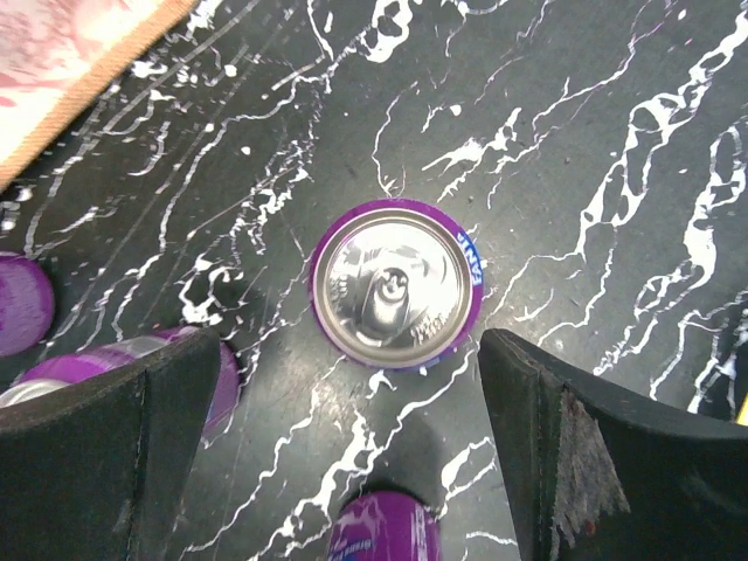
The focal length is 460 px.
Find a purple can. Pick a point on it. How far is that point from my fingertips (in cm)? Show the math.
Where the fingertips would meet: at (349, 336), depth ≈ 14.9 cm
Purple can: at (27, 298), depth ≈ 26.3 cm
Forward = object depth - fingertip depth = 26.3 - 14.9 = 11.4 cm
Right of the fingertips ≈ -19.3 cm
Down from the fingertips ≈ -0.9 cm
Distance = sqrt(forward^2 + right^2 + down^2) = sqrt(11.4^2 + (-19.3)^2 + (-0.9)^2) = 22.4 cm
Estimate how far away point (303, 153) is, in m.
0.272
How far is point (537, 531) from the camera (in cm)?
10.4
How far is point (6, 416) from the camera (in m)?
0.075
